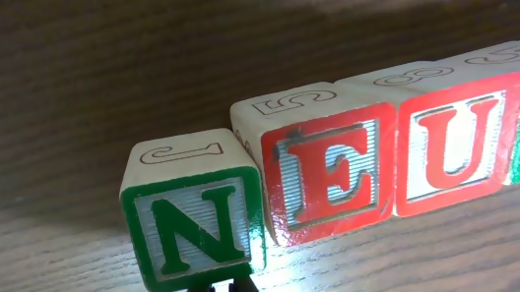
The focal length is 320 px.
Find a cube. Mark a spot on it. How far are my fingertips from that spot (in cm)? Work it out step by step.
Where the fingertips would meet: at (217, 289), depth ≈ 9.5 cm
Cube: at (190, 196), depth ≈ 6.3 cm
Ahead = object depth - fingertip depth = 6.3 - 9.5 = -3.2 cm
Right of the fingertips ≈ -0.5 cm
Down from the fingertips ≈ -3.0 cm
Total distance = sqrt(ahead^2 + right^2 + down^2) = sqrt((-3.2)^2 + (-0.5)^2 + (-3.0)^2) = 4.4 cm
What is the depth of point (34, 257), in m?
0.099
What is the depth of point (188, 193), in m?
0.063
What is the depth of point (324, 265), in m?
0.120
